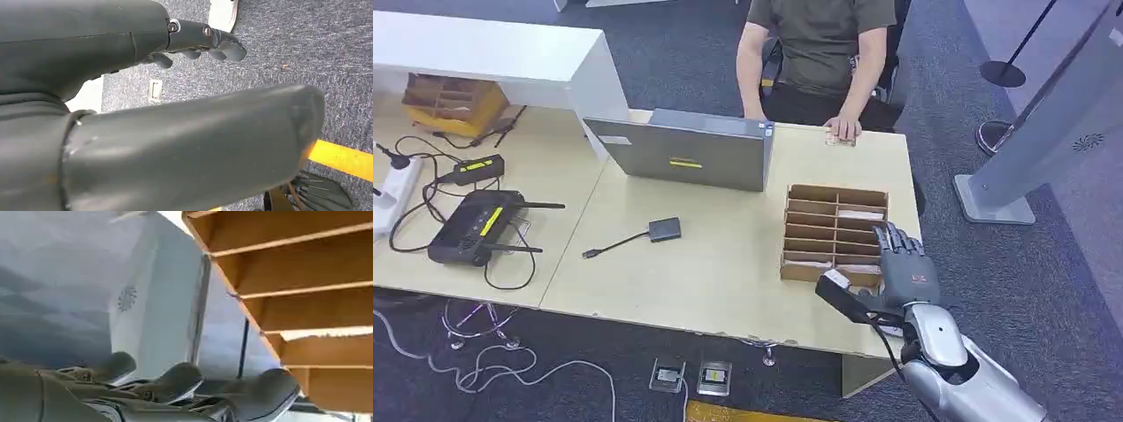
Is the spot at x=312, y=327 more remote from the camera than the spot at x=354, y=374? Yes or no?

No

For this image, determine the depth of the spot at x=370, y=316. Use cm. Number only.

18.3

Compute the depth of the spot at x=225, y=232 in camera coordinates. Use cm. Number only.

18.3

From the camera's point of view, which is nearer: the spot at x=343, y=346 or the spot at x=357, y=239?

spot at x=357, y=239

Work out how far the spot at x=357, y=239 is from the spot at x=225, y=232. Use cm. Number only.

5.3

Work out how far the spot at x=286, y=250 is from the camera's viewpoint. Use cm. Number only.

19.1

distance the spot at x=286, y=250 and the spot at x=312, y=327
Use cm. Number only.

3.7

